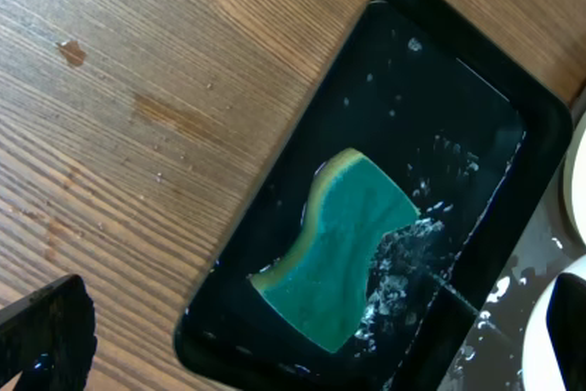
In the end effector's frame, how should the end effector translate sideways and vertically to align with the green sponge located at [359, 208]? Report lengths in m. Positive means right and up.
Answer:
(0.027, -0.113)
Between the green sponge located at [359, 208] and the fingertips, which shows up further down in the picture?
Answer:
the fingertips
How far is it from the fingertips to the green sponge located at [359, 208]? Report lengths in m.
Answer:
0.228
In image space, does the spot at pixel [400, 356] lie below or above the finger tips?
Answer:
below
